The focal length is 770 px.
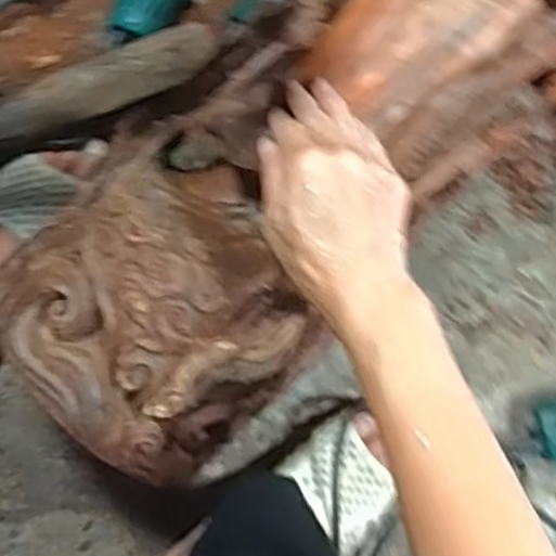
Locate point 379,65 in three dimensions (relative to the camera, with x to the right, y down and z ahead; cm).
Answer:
(6.7, -14.0, 48.9)

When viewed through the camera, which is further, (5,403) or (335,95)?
(5,403)

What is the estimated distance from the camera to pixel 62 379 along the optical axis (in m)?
0.509

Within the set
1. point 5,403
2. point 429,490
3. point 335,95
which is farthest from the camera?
point 5,403

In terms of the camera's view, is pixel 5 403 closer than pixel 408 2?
No

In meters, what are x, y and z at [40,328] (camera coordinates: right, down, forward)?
(-0.156, 0.031, 0.513)

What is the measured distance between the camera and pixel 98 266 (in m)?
0.504

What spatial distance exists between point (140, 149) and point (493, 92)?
235 millimetres

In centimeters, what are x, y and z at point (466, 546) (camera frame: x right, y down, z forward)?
(7.6, 10.6, 32.7)

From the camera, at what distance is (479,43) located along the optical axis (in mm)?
479

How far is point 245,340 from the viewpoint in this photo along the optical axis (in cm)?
49.4

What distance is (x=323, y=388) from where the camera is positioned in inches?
27.31

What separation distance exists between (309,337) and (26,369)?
0.604ft

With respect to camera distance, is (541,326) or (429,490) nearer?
(429,490)

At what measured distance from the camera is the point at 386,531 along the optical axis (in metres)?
0.670

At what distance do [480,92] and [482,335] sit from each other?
0.293 metres

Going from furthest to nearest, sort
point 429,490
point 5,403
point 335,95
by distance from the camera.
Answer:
point 5,403 → point 335,95 → point 429,490

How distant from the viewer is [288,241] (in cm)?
41.5

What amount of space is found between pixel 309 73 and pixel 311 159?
124 mm

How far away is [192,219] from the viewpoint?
1.648 feet

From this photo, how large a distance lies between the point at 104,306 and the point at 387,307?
7.79 inches

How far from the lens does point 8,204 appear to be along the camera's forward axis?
2.182ft

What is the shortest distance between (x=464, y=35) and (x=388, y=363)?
232 millimetres
